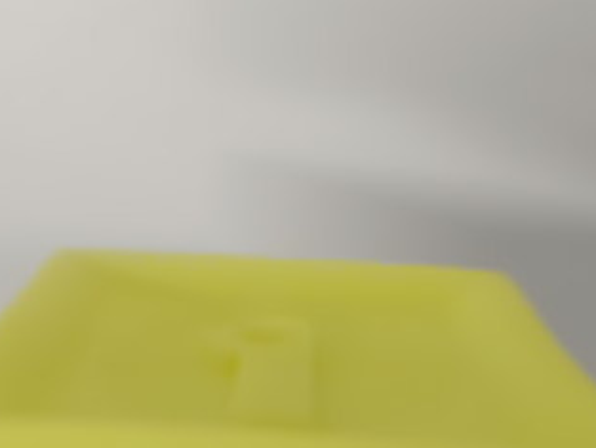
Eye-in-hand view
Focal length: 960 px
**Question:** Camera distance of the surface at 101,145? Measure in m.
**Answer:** Looks like 0.192m.

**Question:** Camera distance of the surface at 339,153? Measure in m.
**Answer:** Looks like 0.194m.

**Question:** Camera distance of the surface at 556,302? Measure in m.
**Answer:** Looks like 0.201m.

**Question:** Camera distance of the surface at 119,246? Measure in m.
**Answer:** Looks like 0.196m.

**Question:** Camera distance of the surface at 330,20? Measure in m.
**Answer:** Looks like 0.189m.

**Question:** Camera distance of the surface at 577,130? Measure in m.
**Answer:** Looks like 0.194m.

